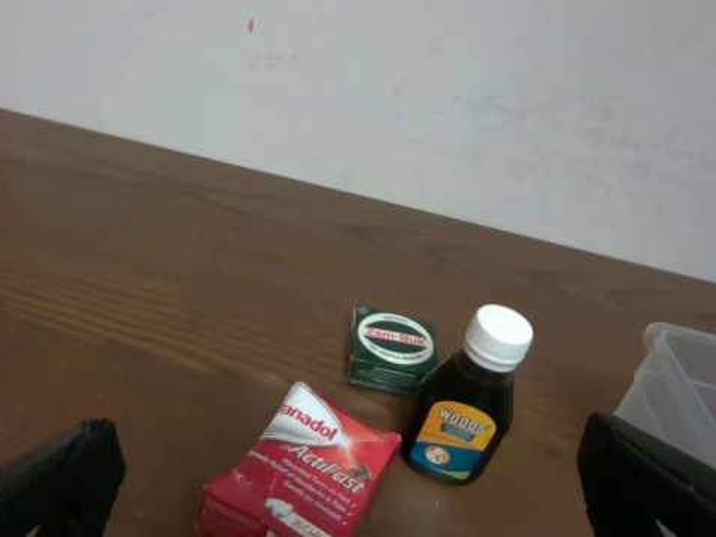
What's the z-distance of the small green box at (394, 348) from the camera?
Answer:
~34.0 cm
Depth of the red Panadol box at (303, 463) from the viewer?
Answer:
~23.4 cm
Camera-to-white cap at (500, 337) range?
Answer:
~23.3 cm
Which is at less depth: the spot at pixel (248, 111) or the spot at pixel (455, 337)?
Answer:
The spot at pixel (455, 337)
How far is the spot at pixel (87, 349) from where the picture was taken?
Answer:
~31.3 cm
